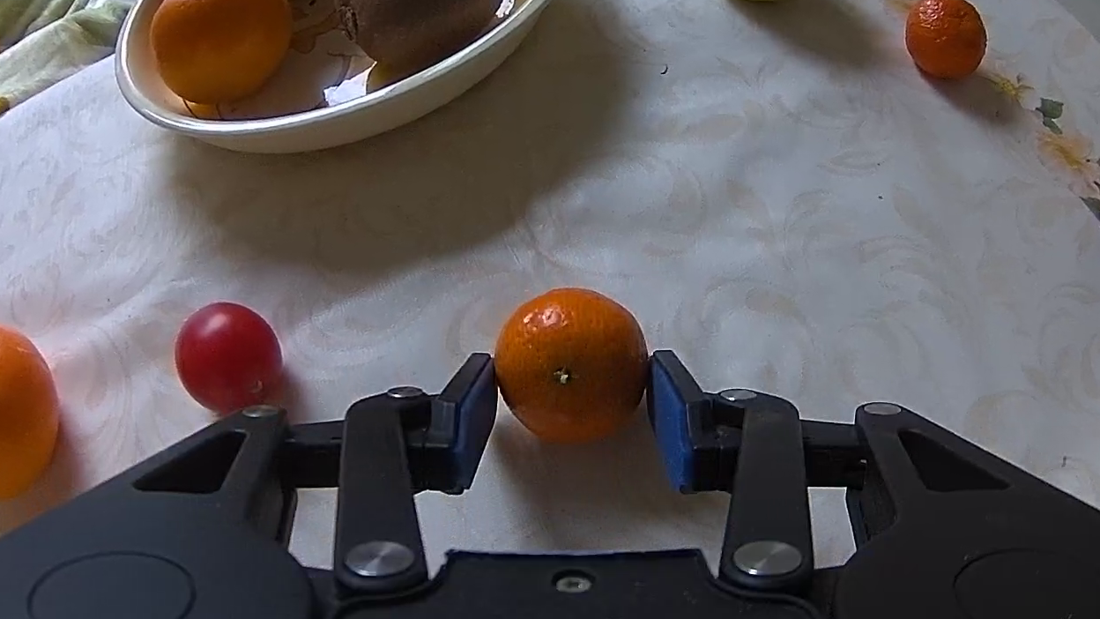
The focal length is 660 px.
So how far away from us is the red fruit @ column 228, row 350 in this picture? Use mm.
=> 155
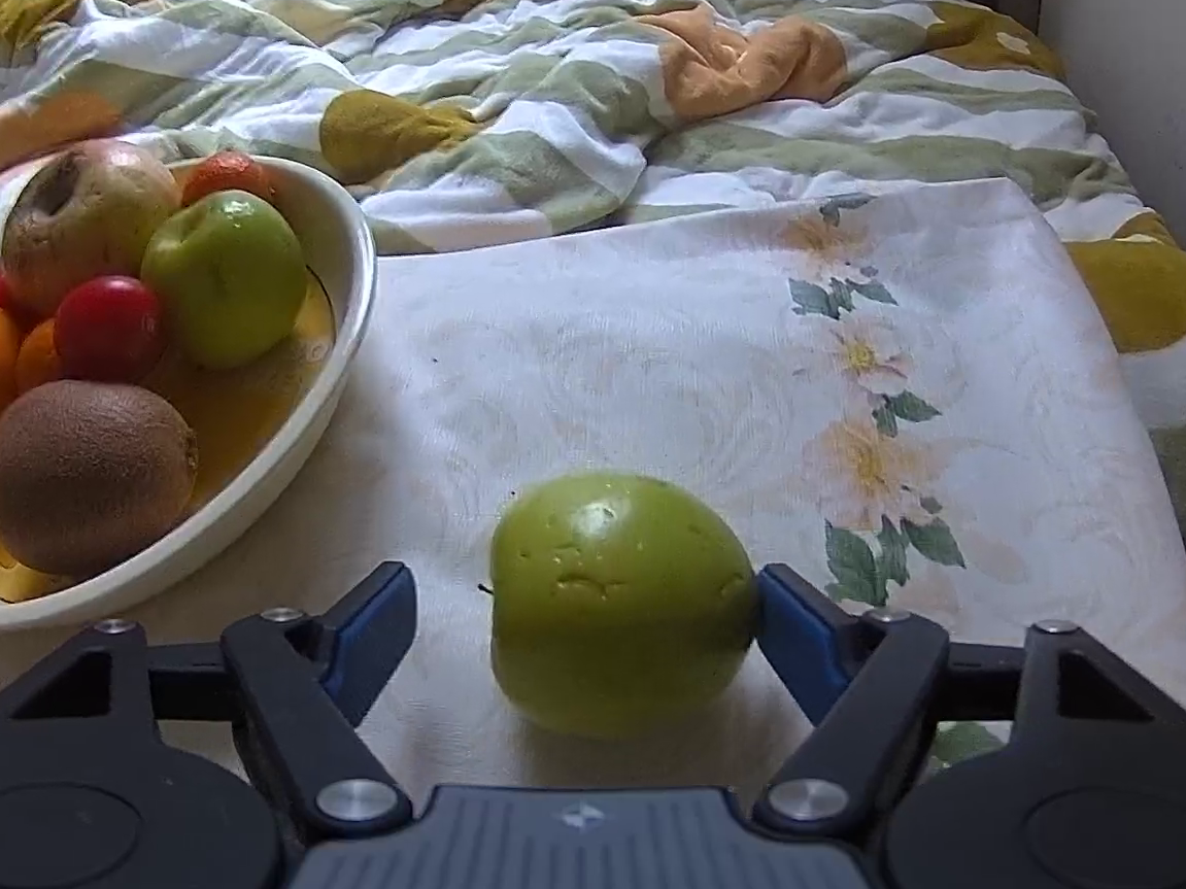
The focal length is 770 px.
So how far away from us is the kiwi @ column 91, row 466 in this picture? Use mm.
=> 161
